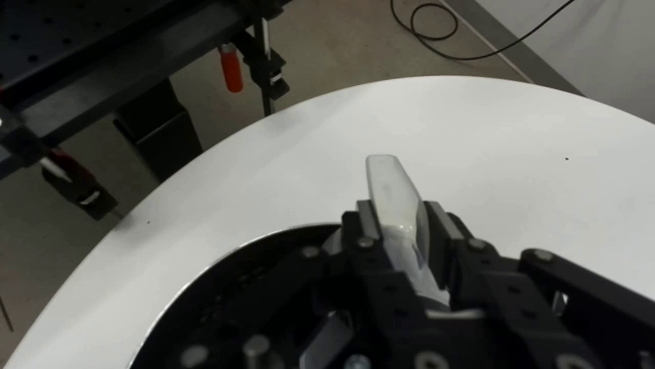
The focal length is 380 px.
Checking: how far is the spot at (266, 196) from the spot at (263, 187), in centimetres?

0.9 centimetres.

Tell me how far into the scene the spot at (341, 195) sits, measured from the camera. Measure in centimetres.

36.9 centimetres.

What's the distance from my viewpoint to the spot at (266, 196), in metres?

0.358 metres.

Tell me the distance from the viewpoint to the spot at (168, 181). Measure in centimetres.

34.9 centimetres.

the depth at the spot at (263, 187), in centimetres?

36.0 centimetres.

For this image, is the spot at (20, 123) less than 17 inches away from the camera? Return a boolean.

True

